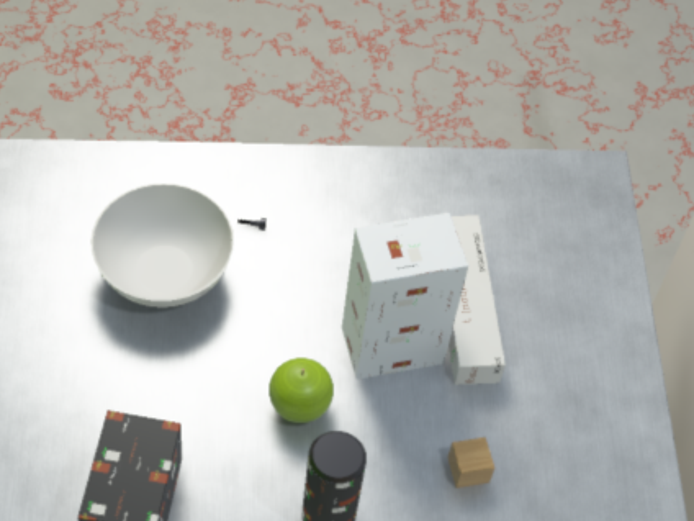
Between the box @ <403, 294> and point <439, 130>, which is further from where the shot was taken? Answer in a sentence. Of the pair point <439, 130> and the box @ <403, 294>, the one farther out is point <439, 130>.
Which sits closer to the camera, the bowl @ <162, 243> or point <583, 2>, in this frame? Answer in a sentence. Between the bowl @ <162, 243> and point <583, 2>, the one that comes first in depth is the bowl @ <162, 243>.
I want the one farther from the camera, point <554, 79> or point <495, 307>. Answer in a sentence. Between point <554, 79> and point <495, 307>, the object deeper in the scene is point <554, 79>.
